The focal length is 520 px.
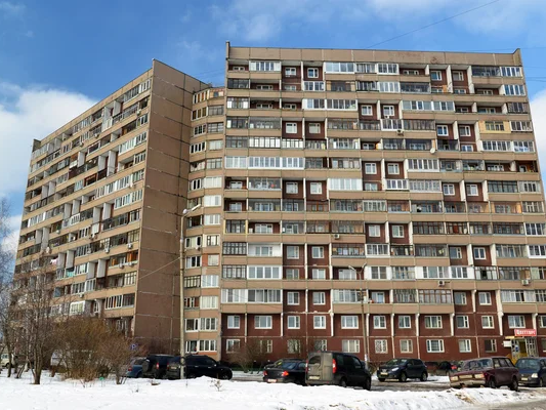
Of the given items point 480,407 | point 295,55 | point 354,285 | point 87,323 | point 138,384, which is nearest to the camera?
point 480,407

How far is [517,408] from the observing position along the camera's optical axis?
57.8 ft

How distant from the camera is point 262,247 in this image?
60243mm

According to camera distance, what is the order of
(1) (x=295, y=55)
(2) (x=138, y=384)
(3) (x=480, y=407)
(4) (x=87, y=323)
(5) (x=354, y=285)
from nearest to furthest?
(3) (x=480, y=407) < (2) (x=138, y=384) < (4) (x=87, y=323) < (5) (x=354, y=285) < (1) (x=295, y=55)

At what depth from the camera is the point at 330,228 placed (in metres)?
60.9

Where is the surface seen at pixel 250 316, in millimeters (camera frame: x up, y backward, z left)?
(-12486, -58672, 2535)

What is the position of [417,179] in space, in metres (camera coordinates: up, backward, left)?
(3.05, -63.50, -17.52)

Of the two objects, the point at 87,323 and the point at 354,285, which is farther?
the point at 354,285

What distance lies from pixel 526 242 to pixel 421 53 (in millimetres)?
27837

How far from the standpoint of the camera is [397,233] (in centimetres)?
6204

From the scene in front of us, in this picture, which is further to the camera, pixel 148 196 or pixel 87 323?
pixel 148 196

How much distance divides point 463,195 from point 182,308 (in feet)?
152

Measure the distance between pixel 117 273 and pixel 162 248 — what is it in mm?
6137

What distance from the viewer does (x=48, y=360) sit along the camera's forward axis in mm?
31485

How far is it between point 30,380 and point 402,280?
41467mm

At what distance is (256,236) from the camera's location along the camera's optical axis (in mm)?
60176

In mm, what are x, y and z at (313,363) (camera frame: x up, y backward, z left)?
(-7276, -24029, -1883)

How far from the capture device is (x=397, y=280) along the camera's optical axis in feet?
194

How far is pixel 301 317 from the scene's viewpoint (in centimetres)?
5871

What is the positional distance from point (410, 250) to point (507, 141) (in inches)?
783

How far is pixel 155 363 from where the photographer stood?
32013 millimetres

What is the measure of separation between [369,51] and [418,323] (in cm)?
3540
